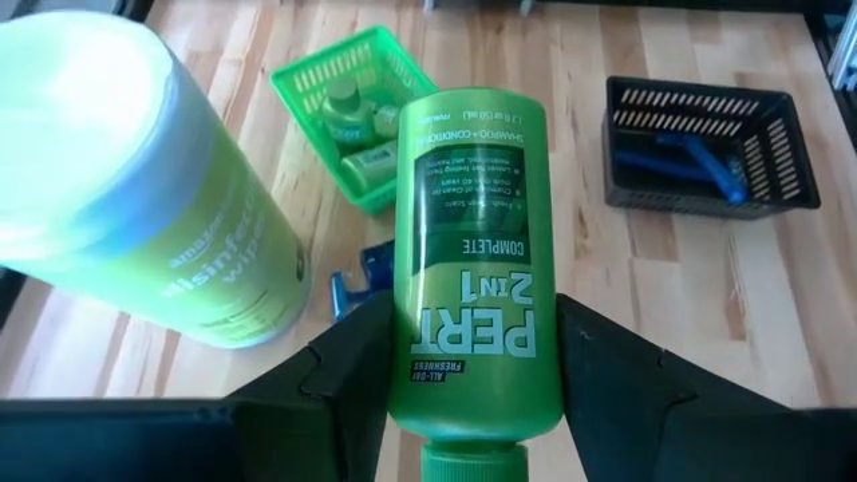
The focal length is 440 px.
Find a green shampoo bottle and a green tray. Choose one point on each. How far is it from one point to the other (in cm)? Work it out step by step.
Green shampoo bottle: pixel (477, 390), depth ≈ 8.6 cm
Green tray: pixel (370, 58), depth ≈ 40.2 cm
Offset across the image ≈ 21.2 cm
Depth offset = 40.2 − 8.6 = 31.6 cm
Total distance = √(offset across the image² + depth offset²) = √(21.2² + 31.6²) = 38.1 cm
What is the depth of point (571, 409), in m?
0.09
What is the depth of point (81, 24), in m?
0.17
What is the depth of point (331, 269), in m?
0.36
